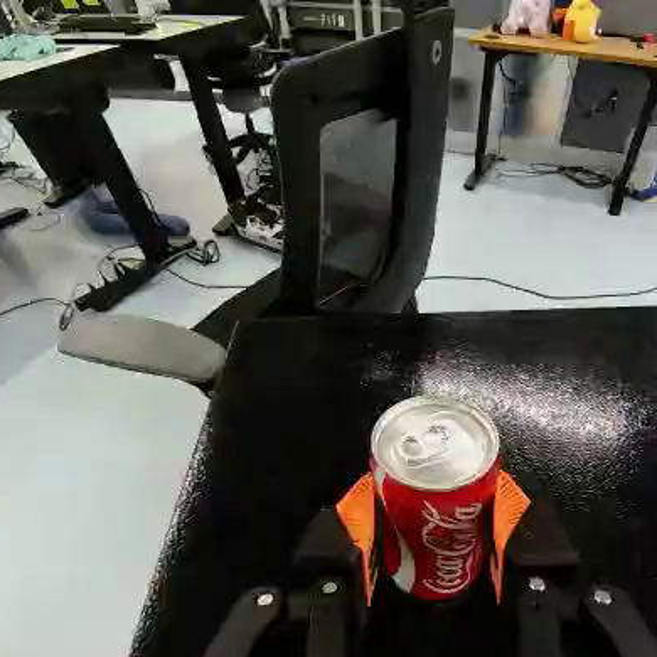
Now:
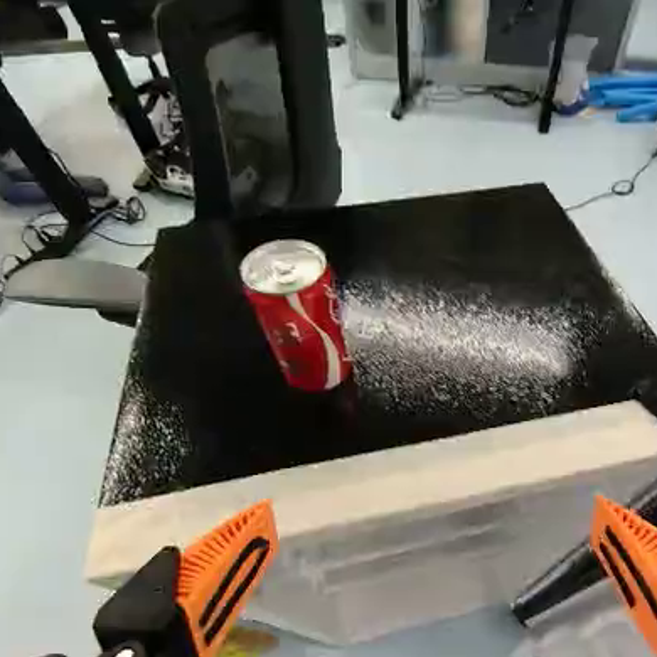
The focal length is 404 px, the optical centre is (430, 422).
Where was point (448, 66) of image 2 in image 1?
[523, 146]
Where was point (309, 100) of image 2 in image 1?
[420, 183]
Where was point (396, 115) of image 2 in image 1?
[469, 187]
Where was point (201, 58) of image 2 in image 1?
[316, 132]
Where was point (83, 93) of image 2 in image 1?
[180, 139]
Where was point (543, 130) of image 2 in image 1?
[613, 212]
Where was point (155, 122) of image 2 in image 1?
[243, 173]
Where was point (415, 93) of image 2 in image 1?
[489, 168]
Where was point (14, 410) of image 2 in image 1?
[54, 439]
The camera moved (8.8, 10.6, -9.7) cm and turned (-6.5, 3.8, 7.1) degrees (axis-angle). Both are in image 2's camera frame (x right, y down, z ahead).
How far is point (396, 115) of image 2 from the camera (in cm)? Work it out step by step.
In image 1: (469, 187)
Lens distortion: small
Corrected for the turn = (469, 187) rotated by (6.5, -3.8, -7.1) degrees = (410, 120)
Parallax in x = 410 - 396 = 14 px
Pixels from centre = 410 - 430 = -20 px
Depth = (focal length × move right - pixels from centre × move ahead) / parallax = (404 × 8.8 - (-20) × (-9.7)) / 14 = (3555.2 - 194) / 14 = 3361.2 / 14 = 240.1 cm
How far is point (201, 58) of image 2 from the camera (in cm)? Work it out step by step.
In image 1: (316, 132)
Lens distortion: too large to triangulate
Depth by eye ≈ 45.4 cm
